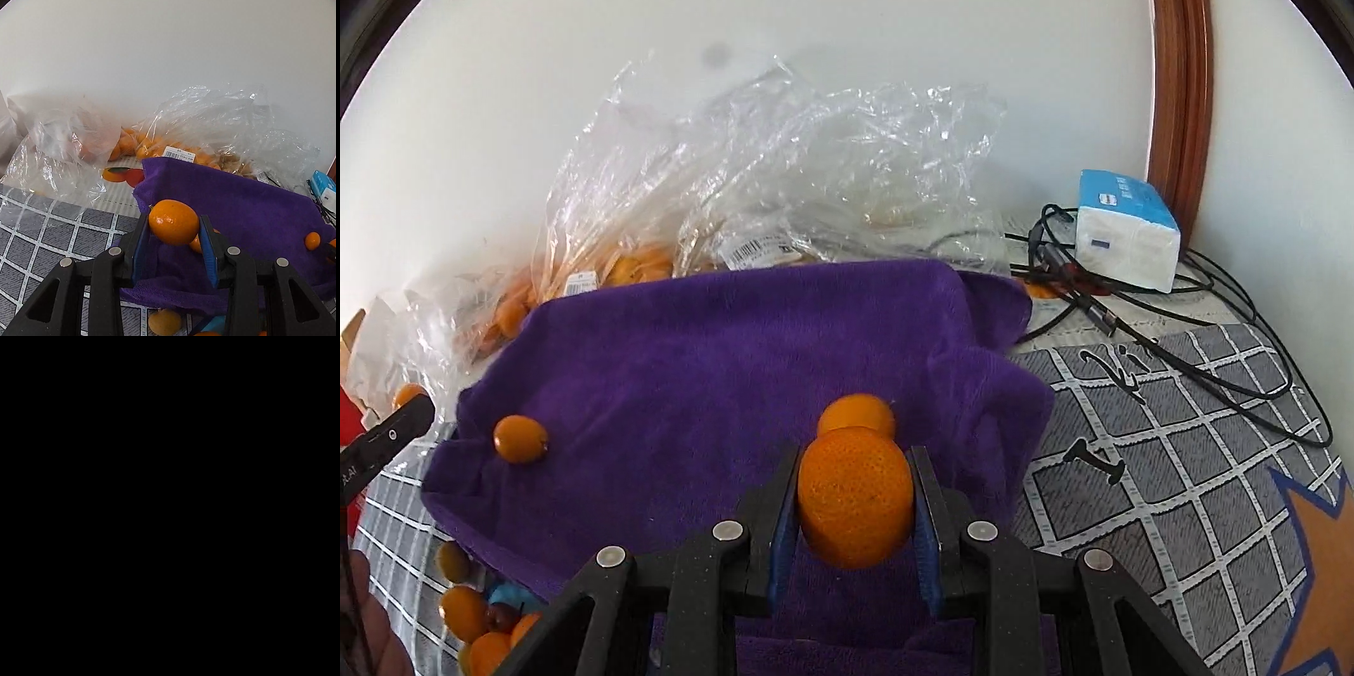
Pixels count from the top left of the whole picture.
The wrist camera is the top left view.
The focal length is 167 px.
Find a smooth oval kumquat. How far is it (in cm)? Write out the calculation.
Location: (173, 221)
Opposite edges: (150, 213), (197, 232)
Span in the image = sqrt((197 - 150)^2 + (232 - 213)^2) = 51 px
Physical span: about 3.4 cm
Distance = focal length * physical span / span in the image = 167 * 3.4 / 51 = 11.1 cm
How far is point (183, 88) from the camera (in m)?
0.33
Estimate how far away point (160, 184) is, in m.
0.21
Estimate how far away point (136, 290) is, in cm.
10.4
